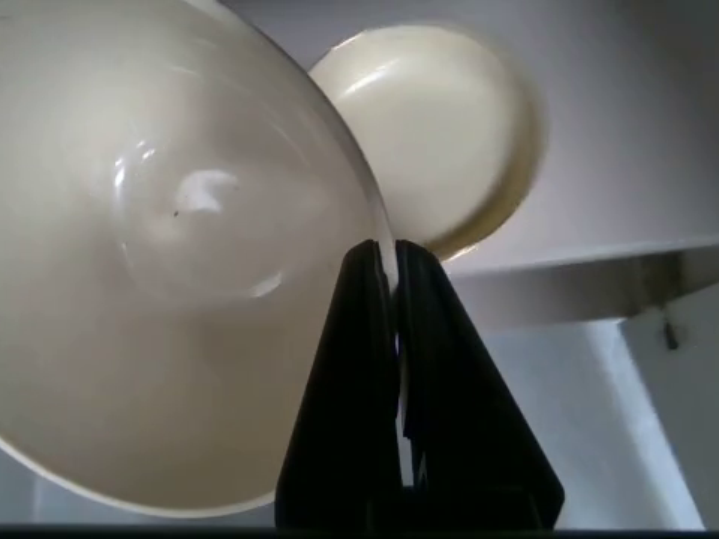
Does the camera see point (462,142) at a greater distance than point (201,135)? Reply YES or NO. YES.
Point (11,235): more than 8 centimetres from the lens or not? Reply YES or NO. YES.
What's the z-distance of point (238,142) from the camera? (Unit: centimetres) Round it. 17 centimetres.
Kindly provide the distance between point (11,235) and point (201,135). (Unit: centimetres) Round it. 8 centimetres.
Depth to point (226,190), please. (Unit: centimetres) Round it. 18 centimetres.
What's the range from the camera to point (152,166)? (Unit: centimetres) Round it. 18 centimetres.
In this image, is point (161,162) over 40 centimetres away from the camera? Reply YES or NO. NO.
